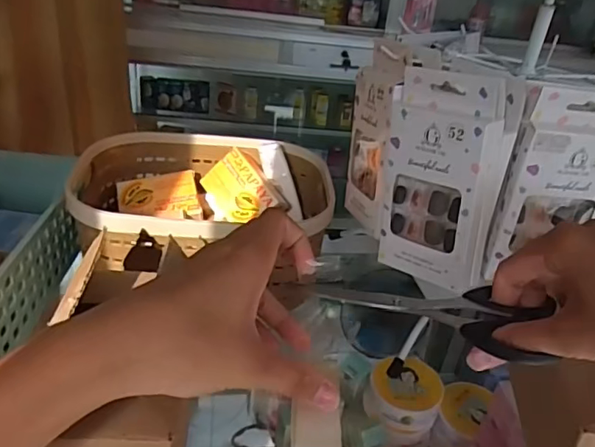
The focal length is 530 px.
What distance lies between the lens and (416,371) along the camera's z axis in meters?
0.61

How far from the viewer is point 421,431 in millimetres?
593

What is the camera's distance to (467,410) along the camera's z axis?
610mm

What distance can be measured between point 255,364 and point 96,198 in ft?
1.06

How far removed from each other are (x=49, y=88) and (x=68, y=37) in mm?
118

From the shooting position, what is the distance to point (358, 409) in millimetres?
599

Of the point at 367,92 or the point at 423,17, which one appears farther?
the point at 423,17

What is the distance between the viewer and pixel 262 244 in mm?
264

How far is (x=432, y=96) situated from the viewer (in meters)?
0.35

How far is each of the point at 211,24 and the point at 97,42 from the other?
53.4cm

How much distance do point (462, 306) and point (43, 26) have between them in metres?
1.01

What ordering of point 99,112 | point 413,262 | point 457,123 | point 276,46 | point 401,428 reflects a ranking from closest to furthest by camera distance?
point 457,123, point 413,262, point 401,428, point 99,112, point 276,46

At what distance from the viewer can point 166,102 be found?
68.71 inches

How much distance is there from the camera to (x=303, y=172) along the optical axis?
0.53m

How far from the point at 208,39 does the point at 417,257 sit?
1.49 meters

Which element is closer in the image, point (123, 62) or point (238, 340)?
point (238, 340)

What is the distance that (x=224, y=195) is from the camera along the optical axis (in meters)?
0.51

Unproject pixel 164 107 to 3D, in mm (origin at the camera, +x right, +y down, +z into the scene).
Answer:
(-434, -380, 1757)

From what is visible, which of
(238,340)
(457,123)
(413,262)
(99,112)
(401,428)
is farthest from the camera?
(99,112)

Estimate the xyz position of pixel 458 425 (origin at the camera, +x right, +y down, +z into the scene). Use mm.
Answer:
(179, 223, 588)

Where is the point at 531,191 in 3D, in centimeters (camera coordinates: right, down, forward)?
(15.7, -2.2, 35.4)

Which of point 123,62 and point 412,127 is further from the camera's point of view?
point 123,62

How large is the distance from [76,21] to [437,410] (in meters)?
1.04
